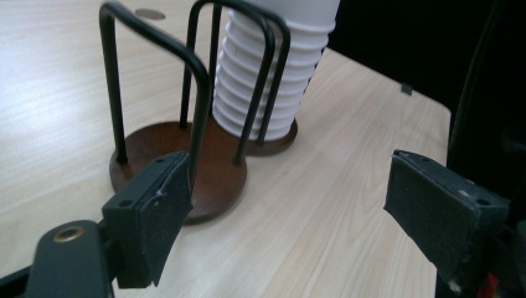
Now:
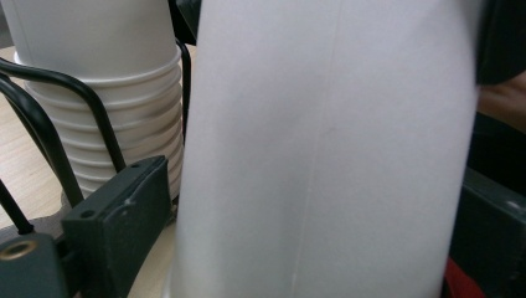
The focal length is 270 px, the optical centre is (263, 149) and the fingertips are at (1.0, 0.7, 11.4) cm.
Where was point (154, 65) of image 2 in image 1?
[319, 23]
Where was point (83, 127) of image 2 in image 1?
[253, 52]
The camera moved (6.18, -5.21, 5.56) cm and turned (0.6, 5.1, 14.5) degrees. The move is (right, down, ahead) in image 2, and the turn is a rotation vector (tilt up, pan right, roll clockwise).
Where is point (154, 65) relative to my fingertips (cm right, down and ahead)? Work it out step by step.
Match in image 1: (319, 23)
Lens distortion: small
With the camera's turn undone = (319, 23) rotated by (-0.6, -5.1, -14.5) degrees = (262, 21)
Disparity in x = 262 − 154 = 108 px
Pixels from centre = 262 − 263 = -1 px
Depth = (focal length × move right − pixels from centre × move ahead) ÷ disparity = (270 × 6.18 − (-1) × 5.56) ÷ 108 = (1668.6 − (-5.56)) ÷ 108 = 1674.16 ÷ 108 = 15.5 cm
Right of the camera = (x − centre x) × depth ÷ focal length = (154 − 263) × 15.5 ÷ 270 = -6.3 cm
Down from the camera = (y − centre y) × depth ÷ focal length = (65 − 149) × 15.5 ÷ 270 = -4.8 cm
From the fingertips = (right, down, depth) − fingertips = (-6.3, -4.8, 15.5) − (1.0, 0.7, 11.4) = (-7.3, -5.5, 4.1) cm
Would the fingertips close on that exact spot? no
